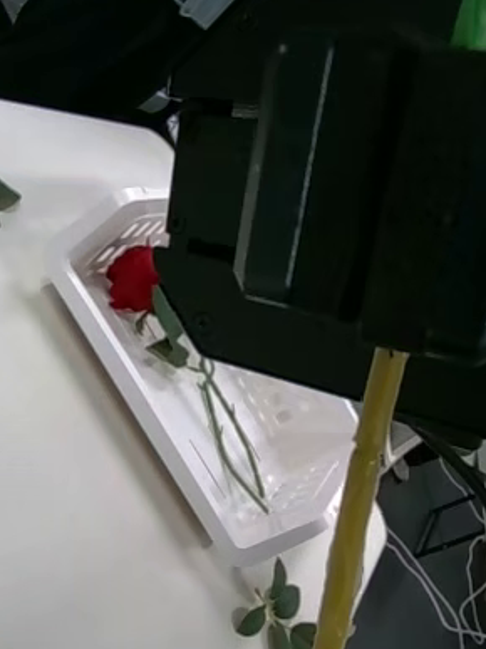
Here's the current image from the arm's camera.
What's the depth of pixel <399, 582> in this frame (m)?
2.666 m.
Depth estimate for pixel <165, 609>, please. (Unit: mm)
542 mm.
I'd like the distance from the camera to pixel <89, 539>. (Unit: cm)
51.7 cm.
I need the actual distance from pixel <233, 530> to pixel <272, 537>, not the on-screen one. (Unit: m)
0.038 m.
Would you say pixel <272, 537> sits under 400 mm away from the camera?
No.
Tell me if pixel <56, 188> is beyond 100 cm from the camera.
No.
